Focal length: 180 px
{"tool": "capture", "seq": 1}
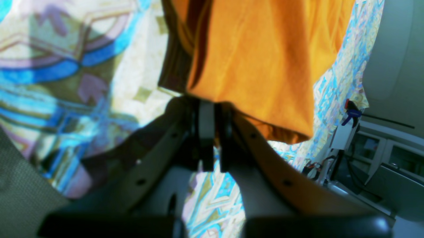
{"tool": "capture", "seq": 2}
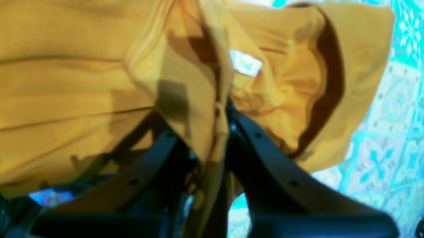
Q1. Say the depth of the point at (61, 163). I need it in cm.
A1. 12.0 cm.

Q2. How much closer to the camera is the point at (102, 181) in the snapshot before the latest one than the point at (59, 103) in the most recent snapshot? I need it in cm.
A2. 3.0 cm.

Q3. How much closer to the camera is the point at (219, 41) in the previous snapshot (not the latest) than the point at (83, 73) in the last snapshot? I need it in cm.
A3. 2.4 cm.

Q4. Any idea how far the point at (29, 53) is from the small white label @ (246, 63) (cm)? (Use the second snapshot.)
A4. 13.7 cm.

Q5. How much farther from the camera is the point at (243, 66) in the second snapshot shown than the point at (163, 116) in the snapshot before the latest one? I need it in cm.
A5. 3.8 cm.

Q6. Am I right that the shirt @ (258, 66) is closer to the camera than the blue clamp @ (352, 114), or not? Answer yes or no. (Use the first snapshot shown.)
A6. Yes.

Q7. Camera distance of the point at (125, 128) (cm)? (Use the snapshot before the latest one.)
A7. 8.8 cm.

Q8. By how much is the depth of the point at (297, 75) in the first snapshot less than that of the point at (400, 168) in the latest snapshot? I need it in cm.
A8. 11.9 cm.

